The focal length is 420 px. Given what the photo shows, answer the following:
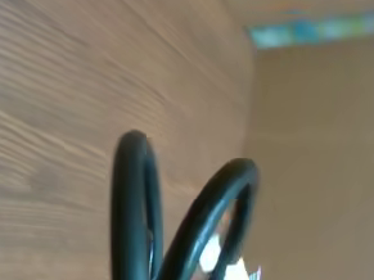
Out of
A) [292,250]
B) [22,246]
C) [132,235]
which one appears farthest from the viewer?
[292,250]

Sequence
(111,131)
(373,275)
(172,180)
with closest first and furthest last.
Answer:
(111,131) < (172,180) < (373,275)

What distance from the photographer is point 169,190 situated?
26.13 inches

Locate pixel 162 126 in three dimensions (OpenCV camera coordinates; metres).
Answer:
(-0.040, -0.020, 0.646)

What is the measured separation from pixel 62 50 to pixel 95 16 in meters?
0.076

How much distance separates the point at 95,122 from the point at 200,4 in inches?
13.46

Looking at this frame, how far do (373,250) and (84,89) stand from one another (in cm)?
57.1

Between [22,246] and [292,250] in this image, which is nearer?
[22,246]

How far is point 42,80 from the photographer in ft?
1.459

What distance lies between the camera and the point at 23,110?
0.422 meters

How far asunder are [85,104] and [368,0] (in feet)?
1.906

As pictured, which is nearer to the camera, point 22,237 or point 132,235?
point 132,235

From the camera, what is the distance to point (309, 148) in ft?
2.782

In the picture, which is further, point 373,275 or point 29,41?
point 373,275

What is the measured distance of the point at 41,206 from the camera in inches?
17.33

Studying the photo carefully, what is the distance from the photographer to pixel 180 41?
2.269 ft

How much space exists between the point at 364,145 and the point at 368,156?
2.1 centimetres

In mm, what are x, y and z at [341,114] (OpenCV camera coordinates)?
(293, -47, 838)

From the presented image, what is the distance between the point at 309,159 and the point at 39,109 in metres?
0.568

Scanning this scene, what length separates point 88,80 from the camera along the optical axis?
50.5cm

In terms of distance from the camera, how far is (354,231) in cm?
77.0

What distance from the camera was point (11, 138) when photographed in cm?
40.9

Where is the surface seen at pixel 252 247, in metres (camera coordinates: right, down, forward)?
(0.130, 0.218, 0.849)
